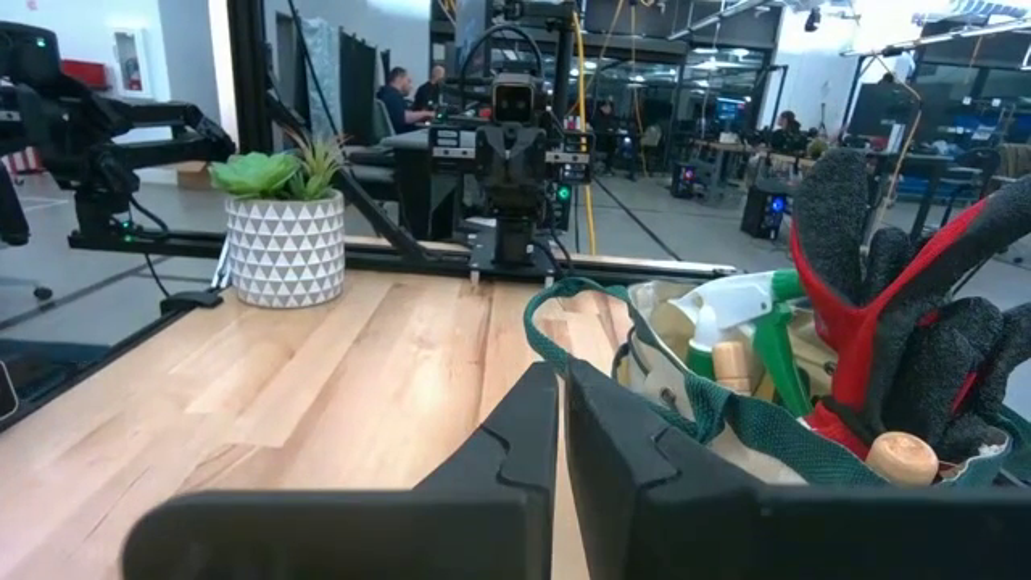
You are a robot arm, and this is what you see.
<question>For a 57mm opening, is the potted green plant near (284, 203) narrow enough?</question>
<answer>No</answer>
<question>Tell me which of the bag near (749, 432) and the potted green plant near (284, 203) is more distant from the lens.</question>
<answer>The potted green plant</answer>
